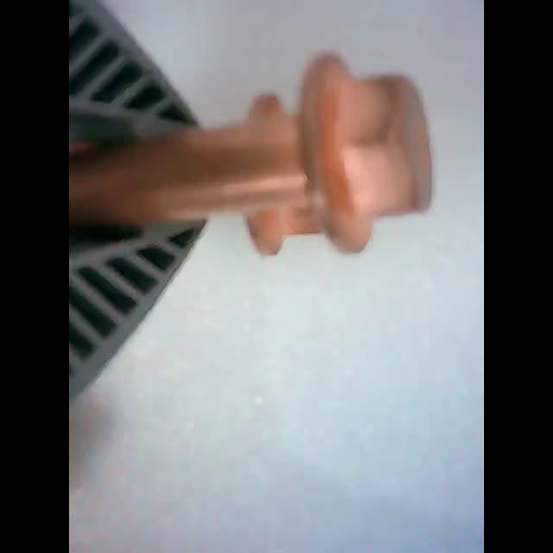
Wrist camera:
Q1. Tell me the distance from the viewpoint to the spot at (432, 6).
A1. approx. 155 mm

